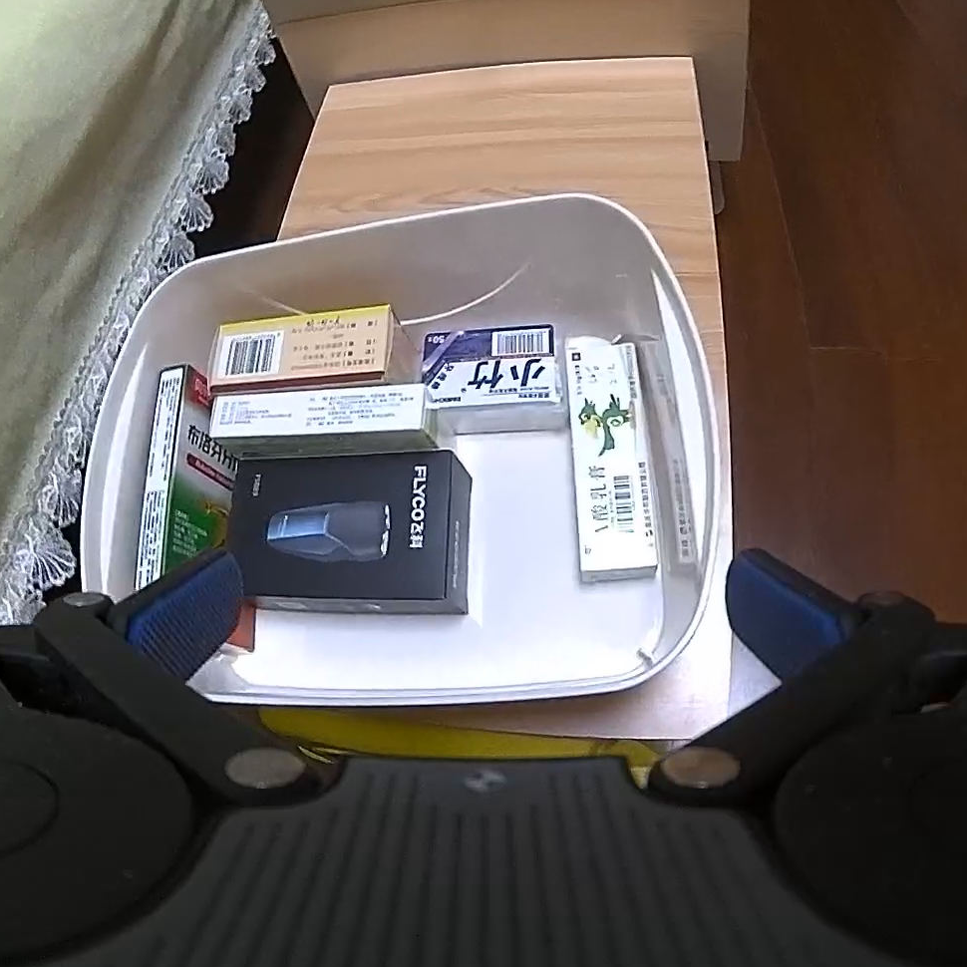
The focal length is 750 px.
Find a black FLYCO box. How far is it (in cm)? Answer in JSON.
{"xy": [351, 524], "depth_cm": 38.2}
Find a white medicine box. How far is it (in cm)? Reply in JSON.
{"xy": [610, 475], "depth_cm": 39.1}
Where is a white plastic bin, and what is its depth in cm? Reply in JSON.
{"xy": [690, 375], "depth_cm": 31.6}
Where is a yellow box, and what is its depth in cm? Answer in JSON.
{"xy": [301, 350], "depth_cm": 39.4}
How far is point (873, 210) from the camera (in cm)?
72.9
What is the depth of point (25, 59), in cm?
46.9
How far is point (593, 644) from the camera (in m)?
0.37
